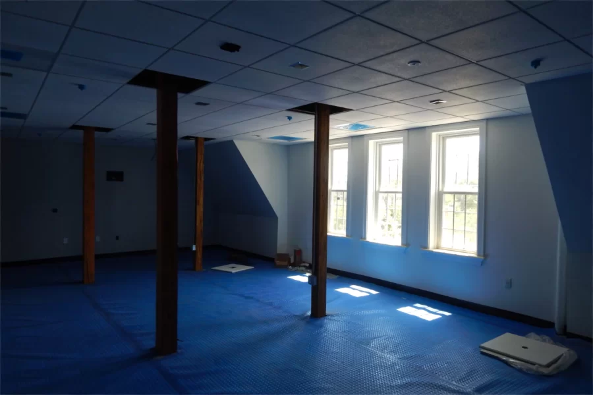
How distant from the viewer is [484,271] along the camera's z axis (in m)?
5.79

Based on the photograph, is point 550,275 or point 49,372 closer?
point 49,372

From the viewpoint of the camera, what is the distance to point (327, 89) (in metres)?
4.24

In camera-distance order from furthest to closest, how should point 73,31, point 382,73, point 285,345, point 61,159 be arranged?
point 61,159
point 285,345
point 382,73
point 73,31

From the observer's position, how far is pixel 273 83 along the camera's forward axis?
4051 mm

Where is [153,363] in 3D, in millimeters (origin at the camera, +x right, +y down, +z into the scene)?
(-1412, 1639, 3941)

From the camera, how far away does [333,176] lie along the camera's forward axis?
855 centimetres

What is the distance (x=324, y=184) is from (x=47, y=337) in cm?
377

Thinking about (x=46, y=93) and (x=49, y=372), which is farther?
(x=46, y=93)

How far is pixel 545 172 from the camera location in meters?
5.16

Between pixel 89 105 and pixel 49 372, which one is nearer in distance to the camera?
pixel 49 372

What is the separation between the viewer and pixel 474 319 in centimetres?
543

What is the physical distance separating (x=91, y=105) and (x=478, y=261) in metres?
5.73

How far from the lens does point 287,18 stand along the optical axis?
2.51m

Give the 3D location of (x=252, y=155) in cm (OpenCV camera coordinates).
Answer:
(-98, -93, 878)

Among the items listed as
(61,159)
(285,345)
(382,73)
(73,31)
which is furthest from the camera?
(61,159)

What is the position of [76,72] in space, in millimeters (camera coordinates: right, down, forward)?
(-2042, -1157, 3707)

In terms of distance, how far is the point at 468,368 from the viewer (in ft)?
13.0

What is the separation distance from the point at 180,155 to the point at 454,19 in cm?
934

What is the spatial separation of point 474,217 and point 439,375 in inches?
118

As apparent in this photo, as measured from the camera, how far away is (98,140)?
29.6ft

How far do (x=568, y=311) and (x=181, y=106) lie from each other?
17.9 ft

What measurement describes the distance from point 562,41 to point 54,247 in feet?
32.9
